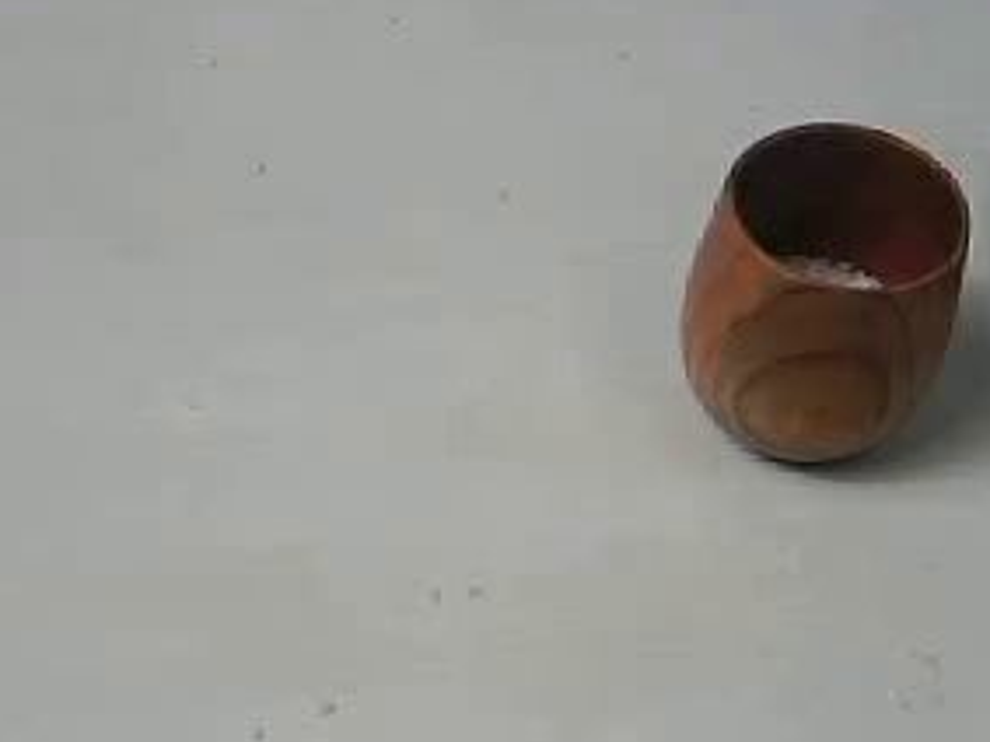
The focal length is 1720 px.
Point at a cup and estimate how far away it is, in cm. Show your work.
Pixel: (872, 295)
Edge pixels: (792, 458), (852, 128)
Apparent size = sqrt((852 - 792)^2 + (458 - 128)^2) = 335 px
Real size: about 9.3 cm
Depth = focal length * real size / apparent size = 1720 * 9.3 / 335 = 47.7 cm
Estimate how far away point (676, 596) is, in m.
0.474
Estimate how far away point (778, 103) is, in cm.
60.1
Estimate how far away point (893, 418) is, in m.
0.480
